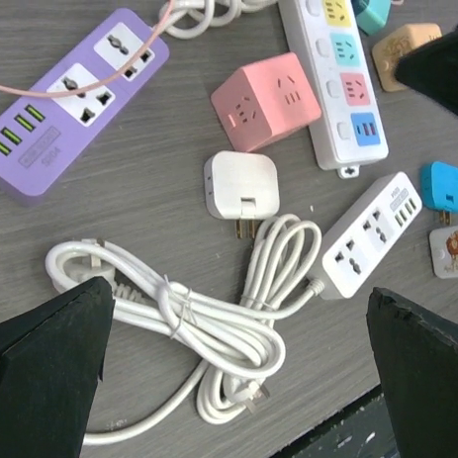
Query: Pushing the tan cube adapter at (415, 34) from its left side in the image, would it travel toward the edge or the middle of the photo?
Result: the edge
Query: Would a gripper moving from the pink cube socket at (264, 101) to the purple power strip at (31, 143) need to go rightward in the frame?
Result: no
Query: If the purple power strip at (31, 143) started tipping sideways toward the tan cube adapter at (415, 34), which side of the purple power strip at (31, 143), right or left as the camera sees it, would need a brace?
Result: right
